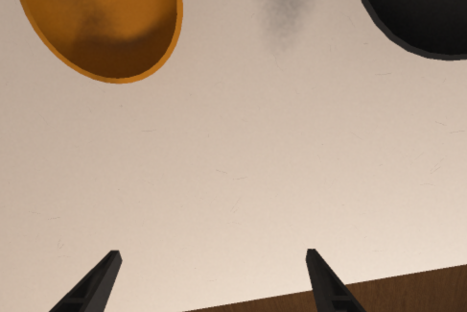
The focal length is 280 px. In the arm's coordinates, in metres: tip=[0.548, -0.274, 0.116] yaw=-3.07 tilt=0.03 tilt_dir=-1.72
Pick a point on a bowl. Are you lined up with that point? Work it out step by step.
Bowl: at (103, 11)
Going straight down, the gripper lands at: (221, 156)
Gap right in the picture: about -0.066 m
Gap up in the picture: about 0.096 m
Picture right, in the arm's axes = (cos(yaw), sin(yaw)) = (cos(-3.07), sin(-3.07)) = (-0.997, -0.072)
Picture up, in the arm's axes = (-sin(yaw), cos(yaw)) = (0.072, -0.997)
Move = gap right * picture right + gap up * picture up = -0.066 * (-0.997, -0.072) + 0.096 * (0.072, -0.997) = (0.073, -0.091) m
Target = tip + move = (0.548, -0.274) + (0.073, -0.091) = (0.621, -0.365) m
Distance to move = sqrt(0.073^2 + (-0.091)^2) = 0.117 m
Lined up (within 0.02 m)? 0.117 >= 0.02, so no
